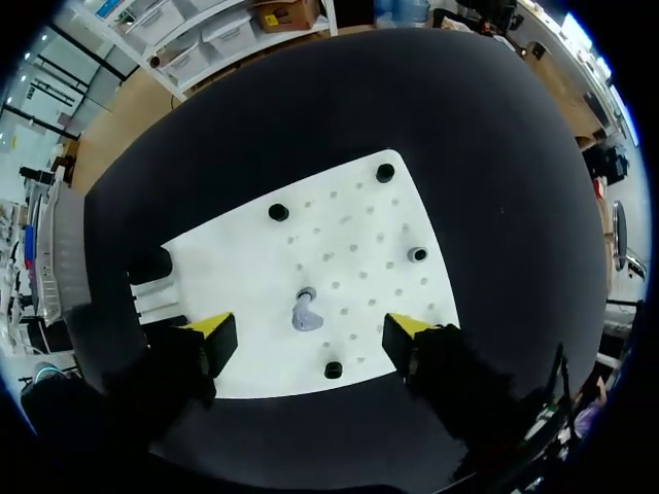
- How far is the surface at (434,122) from where the picture was taken? In meters, please.
= 0.150
- Compute the norm of the vector from the surface at (483,280) to the surface at (320,97). In meters, please.
= 0.209
- The surface at (447,86) or the surface at (181,142), which one's closer?
= surface at (447,86)
- How far from the camera would you say the surface at (320,97) is? In meters, please.
= 0.167
- How far away does the surface at (213,251) sit from the point where this was shot? In meters, please.
= 0.162
- Which is farther out, the surface at (483,280) or the surface at (172,304)?
= surface at (172,304)
